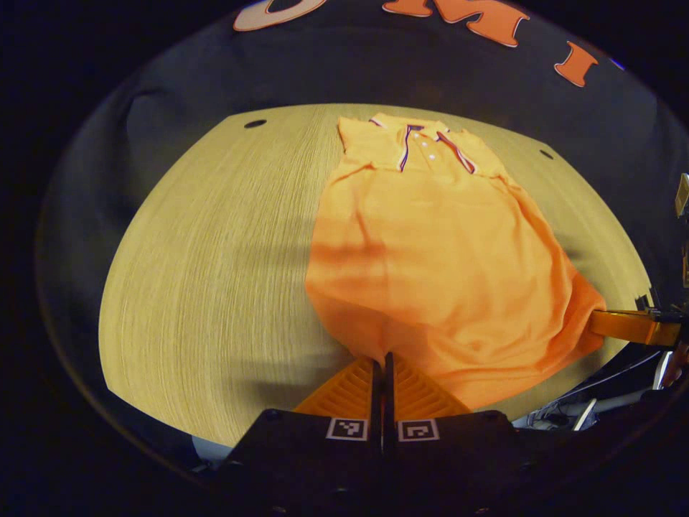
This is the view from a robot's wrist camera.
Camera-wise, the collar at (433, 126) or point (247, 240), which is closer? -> I'd say point (247, 240).
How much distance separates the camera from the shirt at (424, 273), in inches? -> Estimated at 7.9 in.
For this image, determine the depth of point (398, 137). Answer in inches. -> Its depth is about 13.7 in.
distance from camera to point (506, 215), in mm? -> I'd say 248 mm.
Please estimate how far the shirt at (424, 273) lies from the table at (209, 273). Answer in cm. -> Roughly 21.6 cm.
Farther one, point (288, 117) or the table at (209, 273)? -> Point (288, 117) is the more distant one.
